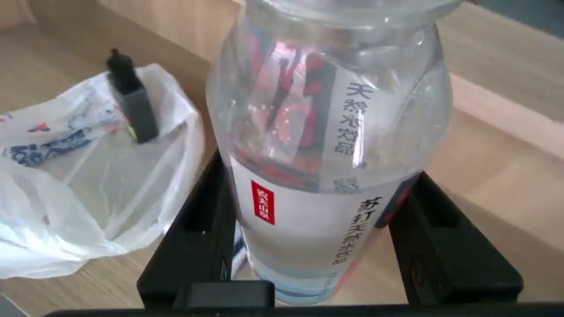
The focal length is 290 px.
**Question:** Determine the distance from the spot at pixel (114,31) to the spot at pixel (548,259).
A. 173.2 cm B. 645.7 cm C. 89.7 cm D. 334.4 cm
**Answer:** C. 89.7 cm

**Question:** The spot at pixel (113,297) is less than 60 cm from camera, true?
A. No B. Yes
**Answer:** B. Yes

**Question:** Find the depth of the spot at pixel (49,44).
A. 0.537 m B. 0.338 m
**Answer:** A. 0.537 m

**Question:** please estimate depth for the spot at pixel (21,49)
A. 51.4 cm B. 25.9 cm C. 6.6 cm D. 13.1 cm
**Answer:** A. 51.4 cm

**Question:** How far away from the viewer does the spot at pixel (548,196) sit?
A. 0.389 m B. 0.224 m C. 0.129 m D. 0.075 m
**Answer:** A. 0.389 m

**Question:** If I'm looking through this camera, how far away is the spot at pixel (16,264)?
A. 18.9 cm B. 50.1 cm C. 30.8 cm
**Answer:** C. 30.8 cm

